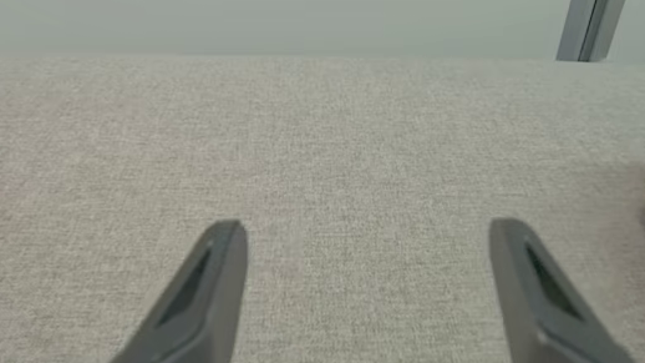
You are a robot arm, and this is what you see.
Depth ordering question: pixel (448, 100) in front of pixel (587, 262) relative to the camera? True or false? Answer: false
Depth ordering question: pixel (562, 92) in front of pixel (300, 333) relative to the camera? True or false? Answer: false
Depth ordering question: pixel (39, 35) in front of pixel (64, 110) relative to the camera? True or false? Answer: false
